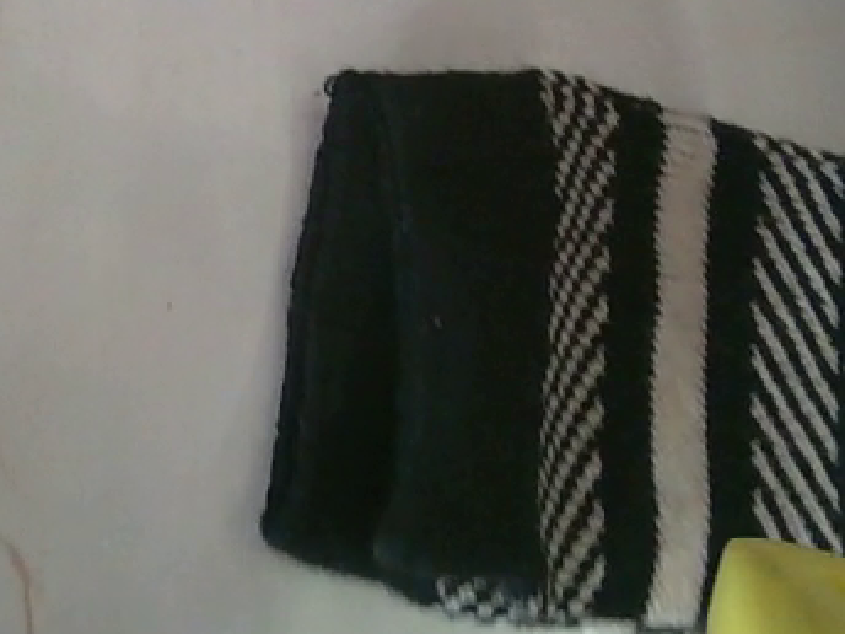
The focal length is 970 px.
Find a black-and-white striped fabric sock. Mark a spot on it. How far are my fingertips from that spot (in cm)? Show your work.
Where the fingertips would meet: pixel (343, 588), depth ~ 9.4 cm
Black-and-white striped fabric sock: pixel (806, 347), depth ~ 16.4 cm
Ahead = object depth - fingertip depth = 16.4 - 9.4 = 7.0 cm
Right of the fingertips ~ 8.0 cm
Down from the fingertips ~ -1.6 cm
Total distance = sqrt(ahead**2 + right**2 + down**2) = sqrt(7.0**2 + 8.0**2 + (-1.6)**2) = 10.7 cm
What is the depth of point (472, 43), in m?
0.165
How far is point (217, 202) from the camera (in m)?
0.146
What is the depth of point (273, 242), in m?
0.148
